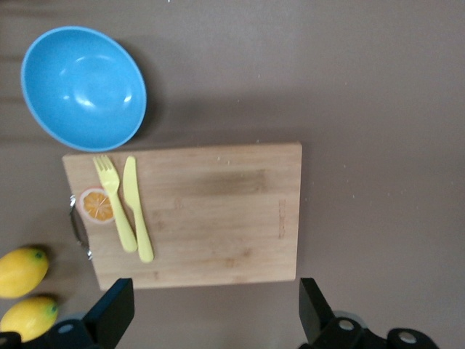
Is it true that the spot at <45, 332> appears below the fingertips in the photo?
Yes.
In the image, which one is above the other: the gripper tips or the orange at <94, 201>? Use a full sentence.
The orange at <94, 201> appears above the gripper tips in the image.
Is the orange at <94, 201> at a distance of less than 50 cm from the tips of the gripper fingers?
yes
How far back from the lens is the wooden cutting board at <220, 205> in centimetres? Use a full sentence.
The wooden cutting board at <220, 205> appears at a camera distance of 41.7 cm.
